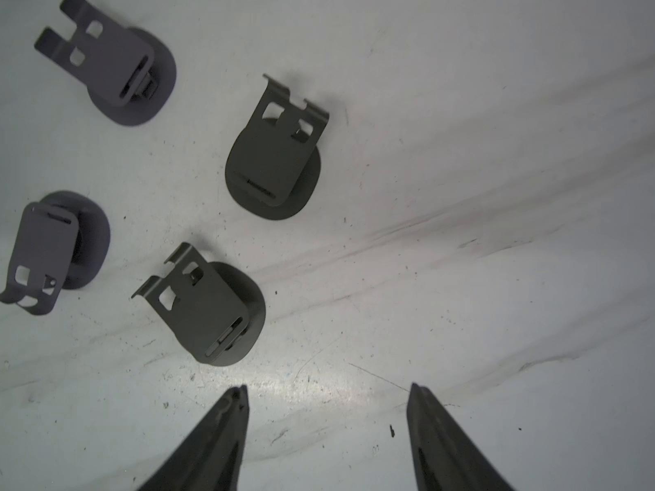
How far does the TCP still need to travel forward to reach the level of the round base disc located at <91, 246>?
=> Approx. 16.0 cm.
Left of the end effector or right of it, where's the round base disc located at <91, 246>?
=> Left.
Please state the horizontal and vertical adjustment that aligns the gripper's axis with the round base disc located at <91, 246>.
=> Left by 21.7 cm, then down by 2.5 cm.
